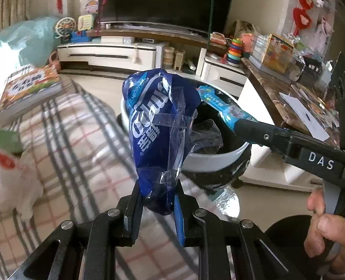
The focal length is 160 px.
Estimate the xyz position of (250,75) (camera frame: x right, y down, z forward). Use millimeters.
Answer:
(435, -351, 726)

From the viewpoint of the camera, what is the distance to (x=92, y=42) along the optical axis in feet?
3.83

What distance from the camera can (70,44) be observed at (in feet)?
3.84

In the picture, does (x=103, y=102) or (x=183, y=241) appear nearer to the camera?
(x=183, y=241)

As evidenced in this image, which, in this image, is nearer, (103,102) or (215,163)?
(215,163)

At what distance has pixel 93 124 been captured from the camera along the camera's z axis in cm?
18.5

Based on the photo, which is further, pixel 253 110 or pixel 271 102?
pixel 253 110

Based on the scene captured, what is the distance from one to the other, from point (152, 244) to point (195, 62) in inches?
58.95

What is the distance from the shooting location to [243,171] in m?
0.20

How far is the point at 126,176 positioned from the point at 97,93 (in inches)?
47.55

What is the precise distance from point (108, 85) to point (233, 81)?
1072 mm

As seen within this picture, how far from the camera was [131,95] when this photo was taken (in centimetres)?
9.1

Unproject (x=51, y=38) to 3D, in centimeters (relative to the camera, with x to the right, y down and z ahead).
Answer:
(-127.4, -114.6, 103.6)

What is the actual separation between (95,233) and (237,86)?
1.40m

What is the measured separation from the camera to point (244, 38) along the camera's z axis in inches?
38.84

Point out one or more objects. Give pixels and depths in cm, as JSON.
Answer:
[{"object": "crumpled dark blue wrapper", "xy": [156, 119], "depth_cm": 9.0}]

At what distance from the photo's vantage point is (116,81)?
1.28 meters

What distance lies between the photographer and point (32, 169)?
0.441 ft
